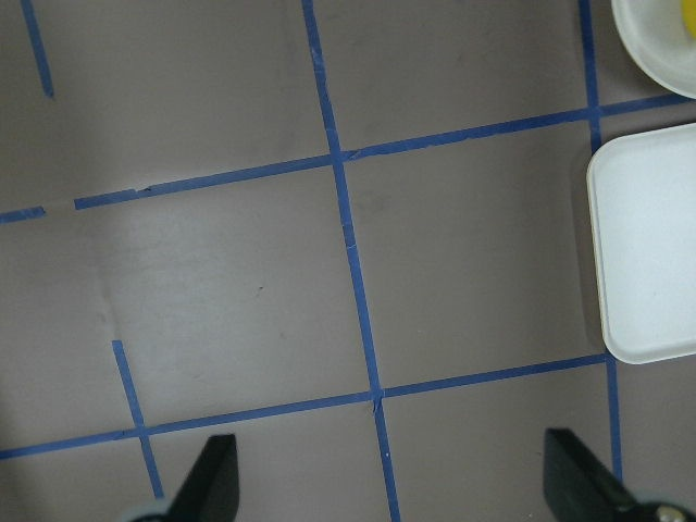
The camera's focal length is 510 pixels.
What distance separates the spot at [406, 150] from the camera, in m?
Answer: About 0.463 m
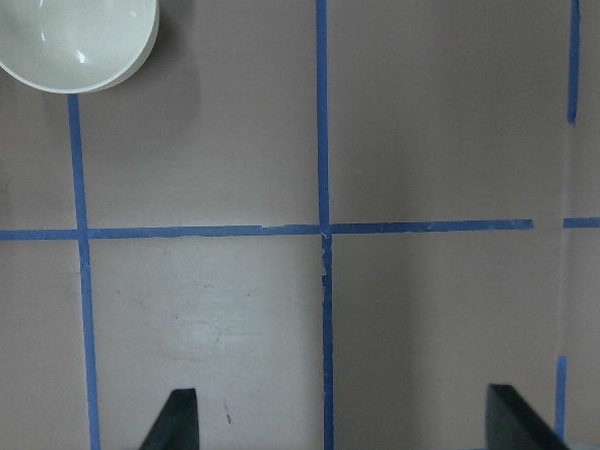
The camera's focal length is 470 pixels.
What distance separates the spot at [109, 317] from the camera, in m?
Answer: About 0.474 m
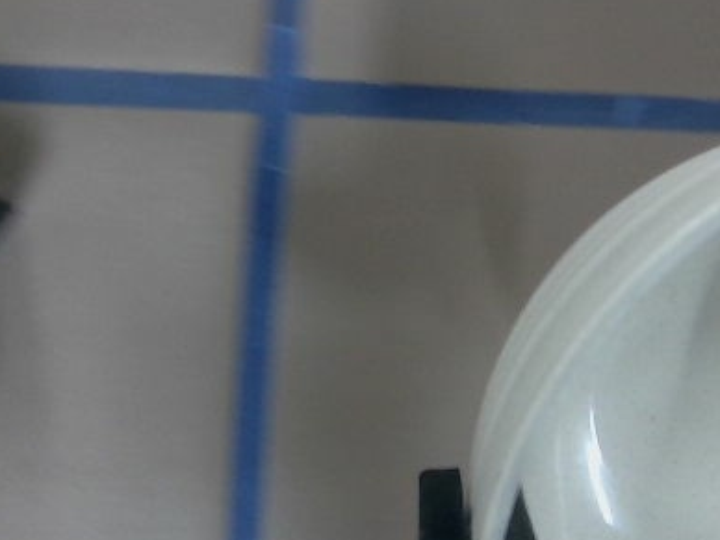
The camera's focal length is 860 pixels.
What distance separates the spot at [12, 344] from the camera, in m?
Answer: About 0.244 m
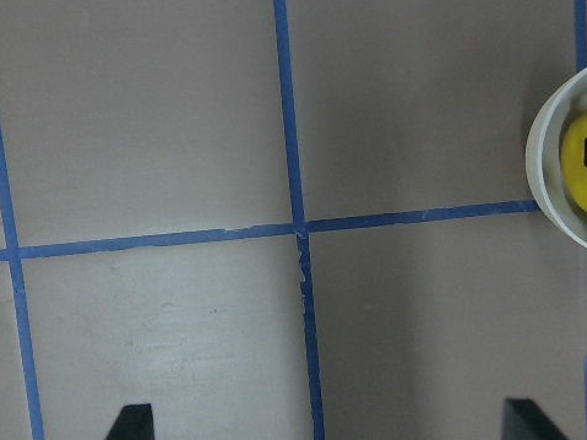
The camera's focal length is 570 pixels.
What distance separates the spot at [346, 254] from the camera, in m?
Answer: About 0.481 m
